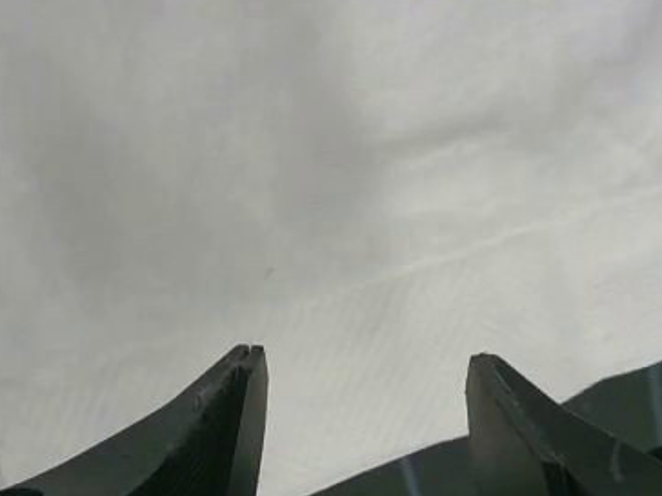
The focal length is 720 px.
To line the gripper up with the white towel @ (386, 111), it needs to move 6 millimetres to the right.
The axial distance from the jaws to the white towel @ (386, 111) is 120 millimetres.
